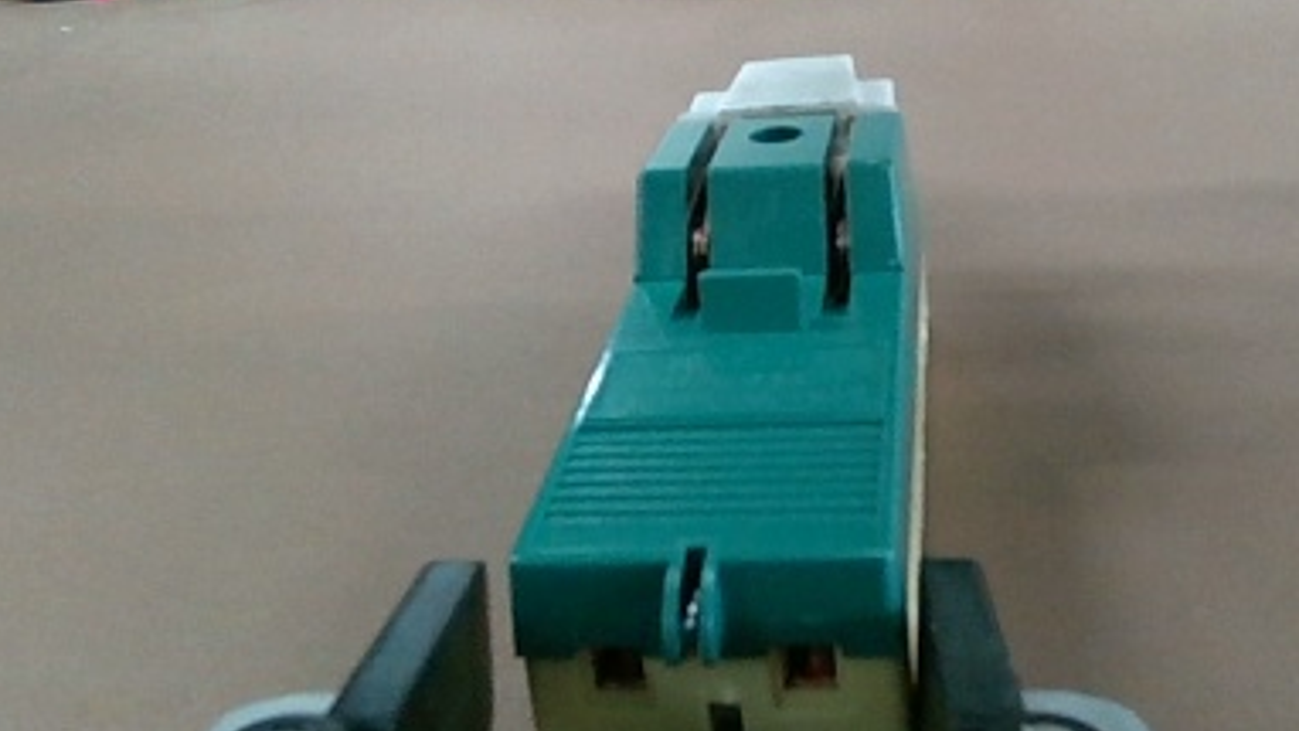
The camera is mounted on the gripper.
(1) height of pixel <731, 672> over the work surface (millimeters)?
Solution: 16 millimetres
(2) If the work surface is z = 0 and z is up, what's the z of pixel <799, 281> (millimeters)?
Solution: 36 millimetres
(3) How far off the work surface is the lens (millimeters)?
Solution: 116 millimetres
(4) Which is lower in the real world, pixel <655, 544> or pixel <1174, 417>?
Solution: pixel <1174, 417>
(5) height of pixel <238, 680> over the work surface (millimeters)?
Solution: 0 millimetres
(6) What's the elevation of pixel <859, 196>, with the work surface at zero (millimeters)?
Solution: 43 millimetres
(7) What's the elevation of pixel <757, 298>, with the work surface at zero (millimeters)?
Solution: 35 millimetres
